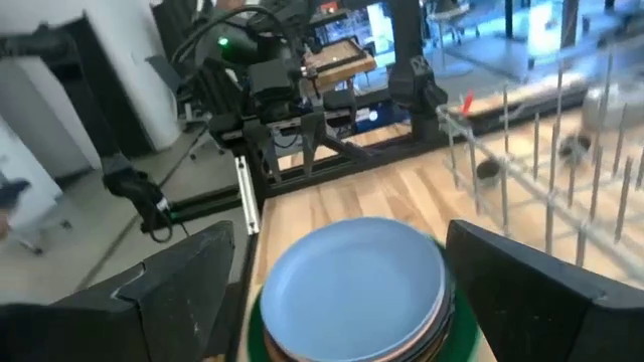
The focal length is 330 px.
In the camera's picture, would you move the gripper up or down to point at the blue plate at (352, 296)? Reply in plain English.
Down from the camera's view.
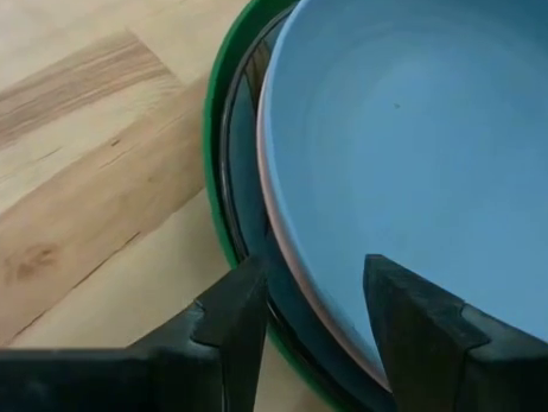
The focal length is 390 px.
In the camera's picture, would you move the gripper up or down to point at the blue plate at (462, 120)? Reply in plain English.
Up from the camera's view.
